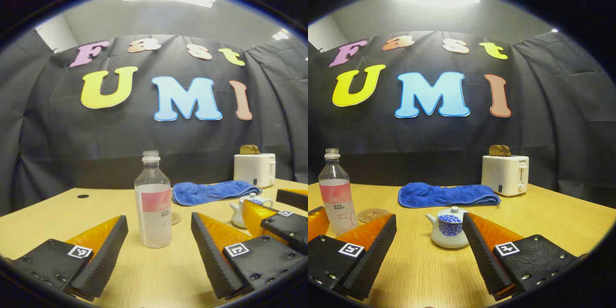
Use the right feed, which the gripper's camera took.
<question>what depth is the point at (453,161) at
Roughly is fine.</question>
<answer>66 cm.</answer>
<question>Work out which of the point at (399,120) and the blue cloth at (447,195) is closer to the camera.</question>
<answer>The blue cloth at (447,195).</answer>
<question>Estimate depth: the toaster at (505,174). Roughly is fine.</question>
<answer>49 cm.</answer>
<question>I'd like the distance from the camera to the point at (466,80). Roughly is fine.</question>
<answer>70 cm.</answer>
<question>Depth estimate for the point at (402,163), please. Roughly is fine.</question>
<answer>60 cm.</answer>
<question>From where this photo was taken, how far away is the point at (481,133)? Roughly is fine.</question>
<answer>71 cm.</answer>
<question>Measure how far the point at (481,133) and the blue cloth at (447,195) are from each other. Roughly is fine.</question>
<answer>42 cm.</answer>
